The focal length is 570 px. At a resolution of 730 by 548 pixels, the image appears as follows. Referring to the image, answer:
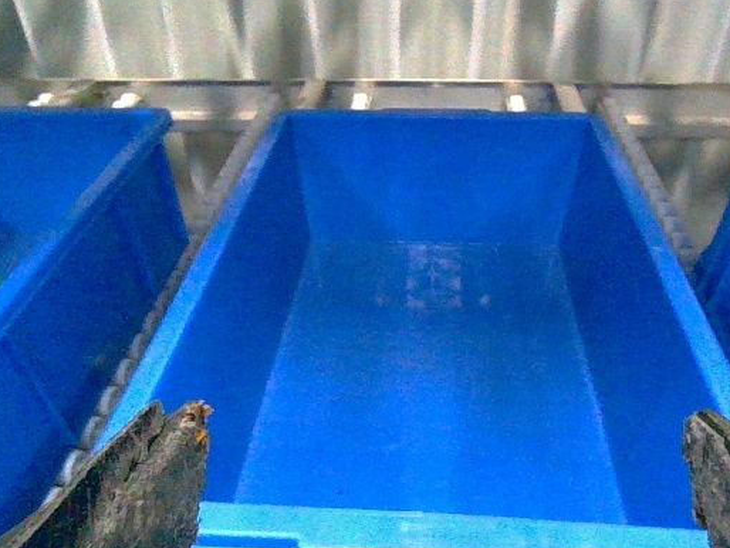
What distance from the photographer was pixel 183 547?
0.085m

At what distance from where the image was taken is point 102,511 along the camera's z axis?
70 mm

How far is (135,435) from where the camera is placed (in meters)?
0.083

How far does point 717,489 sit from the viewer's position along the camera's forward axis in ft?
0.260

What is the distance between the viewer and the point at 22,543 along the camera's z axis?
2.45 inches

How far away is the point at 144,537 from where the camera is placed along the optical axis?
7.6cm
